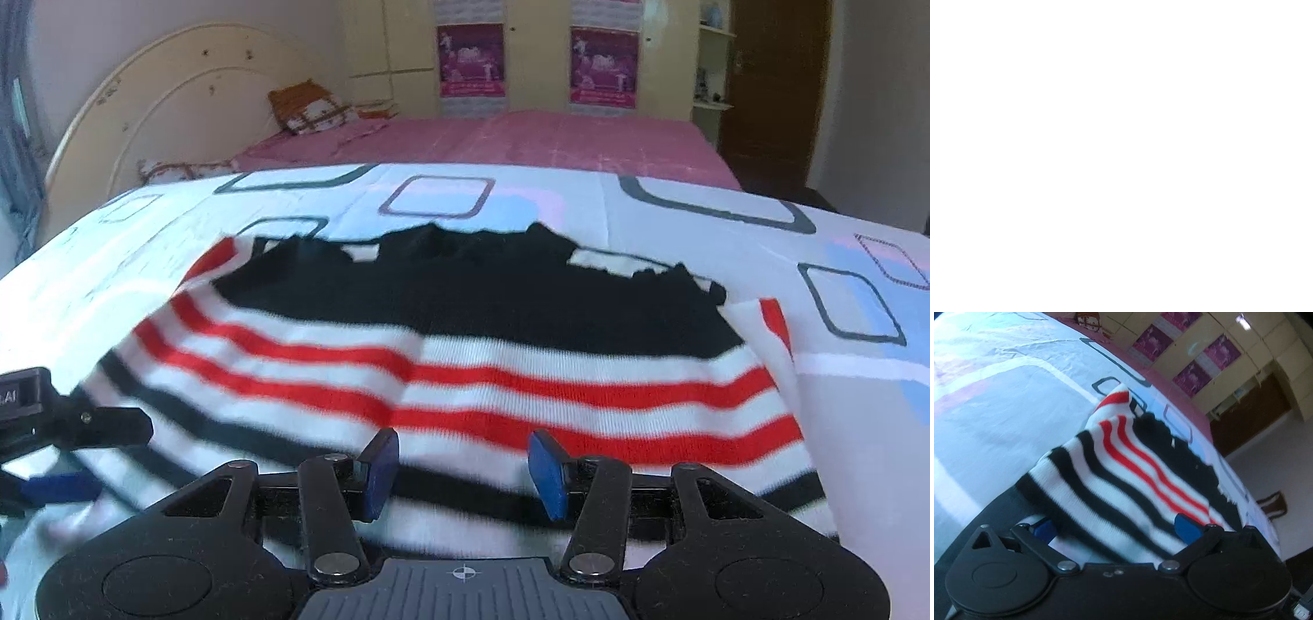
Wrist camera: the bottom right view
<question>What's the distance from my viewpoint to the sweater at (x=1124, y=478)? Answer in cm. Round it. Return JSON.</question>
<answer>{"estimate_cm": 18}</answer>
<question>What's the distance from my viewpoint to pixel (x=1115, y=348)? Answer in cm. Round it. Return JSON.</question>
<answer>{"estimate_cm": 153}</answer>
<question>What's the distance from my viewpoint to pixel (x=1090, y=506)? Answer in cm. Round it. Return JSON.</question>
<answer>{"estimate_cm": 15}</answer>
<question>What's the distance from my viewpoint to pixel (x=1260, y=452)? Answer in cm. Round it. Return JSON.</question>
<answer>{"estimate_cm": 250}</answer>
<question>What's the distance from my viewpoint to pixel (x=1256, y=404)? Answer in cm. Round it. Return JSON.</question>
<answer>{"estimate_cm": 227}</answer>
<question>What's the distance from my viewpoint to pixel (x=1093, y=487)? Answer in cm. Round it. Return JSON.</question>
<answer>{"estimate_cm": 16}</answer>
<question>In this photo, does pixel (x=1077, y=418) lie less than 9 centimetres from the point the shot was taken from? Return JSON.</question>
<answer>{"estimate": false}</answer>
